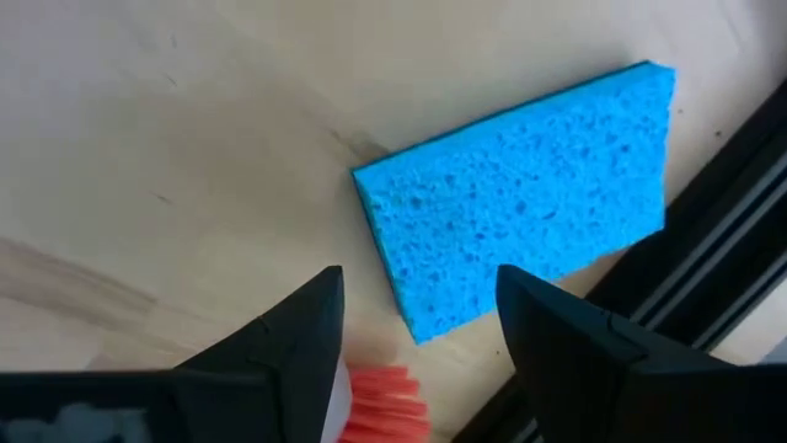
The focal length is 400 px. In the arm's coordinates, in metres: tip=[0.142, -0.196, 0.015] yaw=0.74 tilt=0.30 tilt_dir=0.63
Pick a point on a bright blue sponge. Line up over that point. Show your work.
Bright blue sponge: at (517, 198)
Where the gripper would land: (412, 262)
Offset right in the image ≈ 0.033 m
Offset up in the image ≈ 0.017 m
Image right, in the arm's axes = (cos(yaw), sin(yaw)) = (cos(0.74), sin(0.74)) = (0.738, 0.674)
Image up, in the arm's axes = (-sin(yaw), cos(yaw)) = (-0.674, 0.738)
Move = offset right · image right + offset up · image up = 0.033 · (0.738, 0.674) + 0.017 · (-0.674, 0.738) = (0.013, 0.035) m
New position = tip + move = (0.142, -0.196) + (0.013, 0.035) = (0.155, -0.161) m
Distance to move = √(0.013² + 0.035²) = 0.037 m
Lined up before the move (within 0.02 m)? 0.037 ≥ 0.02, so no
